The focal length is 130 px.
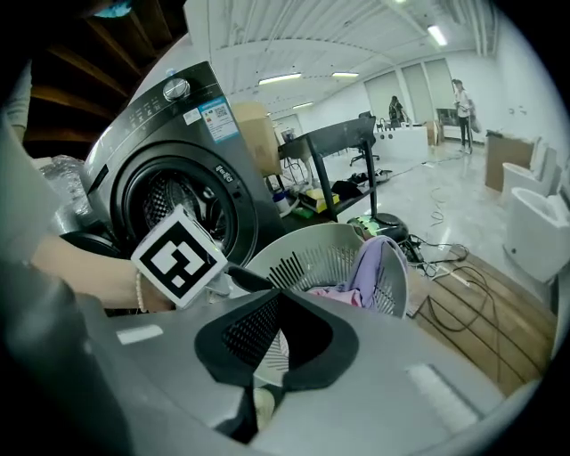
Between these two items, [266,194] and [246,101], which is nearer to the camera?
[266,194]

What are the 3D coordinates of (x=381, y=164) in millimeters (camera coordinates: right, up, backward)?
(1772, 1101, -2028)

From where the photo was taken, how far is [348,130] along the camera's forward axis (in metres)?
0.622

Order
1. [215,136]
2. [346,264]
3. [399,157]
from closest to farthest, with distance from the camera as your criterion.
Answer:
[215,136]
[346,264]
[399,157]

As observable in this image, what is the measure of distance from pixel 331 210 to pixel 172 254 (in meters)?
0.840

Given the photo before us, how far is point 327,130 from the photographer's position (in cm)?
58.8

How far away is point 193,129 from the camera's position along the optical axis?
242mm

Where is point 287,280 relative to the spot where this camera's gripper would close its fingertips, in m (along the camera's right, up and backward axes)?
(0.016, -0.120, -0.289)

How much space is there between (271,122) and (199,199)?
0.716m

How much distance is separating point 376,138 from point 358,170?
0.884 metres

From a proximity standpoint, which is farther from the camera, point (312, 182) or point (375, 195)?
point (312, 182)

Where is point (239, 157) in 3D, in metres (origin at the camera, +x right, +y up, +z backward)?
(-0.113, 0.168, -0.307)

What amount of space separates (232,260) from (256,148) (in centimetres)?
78.8

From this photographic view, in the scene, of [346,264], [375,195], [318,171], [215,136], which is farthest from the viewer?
[375,195]

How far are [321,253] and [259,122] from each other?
902mm

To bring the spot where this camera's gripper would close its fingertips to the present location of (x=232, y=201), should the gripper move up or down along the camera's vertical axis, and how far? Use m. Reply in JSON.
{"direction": "up", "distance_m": 0.116}

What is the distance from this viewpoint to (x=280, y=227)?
425 mm

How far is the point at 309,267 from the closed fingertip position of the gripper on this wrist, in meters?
0.312

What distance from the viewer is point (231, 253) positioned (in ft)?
1.340

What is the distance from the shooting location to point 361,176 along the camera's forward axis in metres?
1.628

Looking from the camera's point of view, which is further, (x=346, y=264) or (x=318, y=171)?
(x=318, y=171)

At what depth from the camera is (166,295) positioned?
8.3 centimetres

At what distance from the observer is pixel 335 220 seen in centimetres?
85.7

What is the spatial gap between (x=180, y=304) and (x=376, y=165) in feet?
9.568

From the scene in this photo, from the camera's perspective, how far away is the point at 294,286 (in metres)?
0.404

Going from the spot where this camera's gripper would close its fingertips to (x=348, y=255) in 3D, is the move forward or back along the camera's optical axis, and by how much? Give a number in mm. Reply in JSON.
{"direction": "forward", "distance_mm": 227}

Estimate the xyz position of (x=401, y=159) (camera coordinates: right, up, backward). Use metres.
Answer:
(2.149, 1.193, -1.878)
